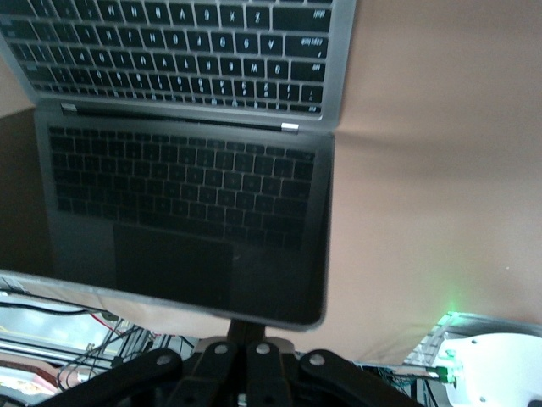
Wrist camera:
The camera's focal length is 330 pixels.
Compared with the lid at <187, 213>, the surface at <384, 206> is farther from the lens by 0.151m.
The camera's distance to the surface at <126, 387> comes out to 0.096m.
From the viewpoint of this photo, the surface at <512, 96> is 0.248m away.
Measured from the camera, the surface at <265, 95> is 0.274m away.
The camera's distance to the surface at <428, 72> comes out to 0.246m.
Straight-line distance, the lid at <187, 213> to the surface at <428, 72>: 0.205m.
